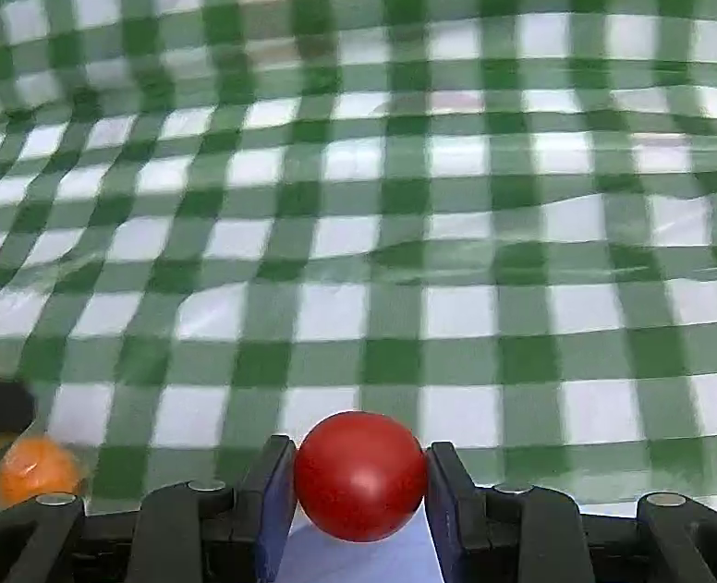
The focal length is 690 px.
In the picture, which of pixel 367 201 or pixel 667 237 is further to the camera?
pixel 367 201

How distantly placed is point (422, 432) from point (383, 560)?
6.1 centimetres

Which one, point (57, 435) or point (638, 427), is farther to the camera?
point (57, 435)

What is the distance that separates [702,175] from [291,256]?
239 mm

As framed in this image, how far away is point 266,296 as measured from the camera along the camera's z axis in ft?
1.136

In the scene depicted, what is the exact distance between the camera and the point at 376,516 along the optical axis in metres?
0.126

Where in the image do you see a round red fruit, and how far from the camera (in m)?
[359,474], 0.127 m

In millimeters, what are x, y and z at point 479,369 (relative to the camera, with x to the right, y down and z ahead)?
(54, 35, 304)

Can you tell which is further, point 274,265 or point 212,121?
point 212,121

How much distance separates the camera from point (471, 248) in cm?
35.3

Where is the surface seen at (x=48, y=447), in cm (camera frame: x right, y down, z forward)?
(-13.7, 6.9, 27.8)

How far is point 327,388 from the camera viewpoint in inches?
12.12

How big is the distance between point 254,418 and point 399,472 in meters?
0.183

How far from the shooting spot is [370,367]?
312 millimetres

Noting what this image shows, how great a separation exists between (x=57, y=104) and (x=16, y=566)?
1.587ft

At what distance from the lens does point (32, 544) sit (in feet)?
0.249

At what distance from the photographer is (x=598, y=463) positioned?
26.6cm

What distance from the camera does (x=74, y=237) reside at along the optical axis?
0.401 metres
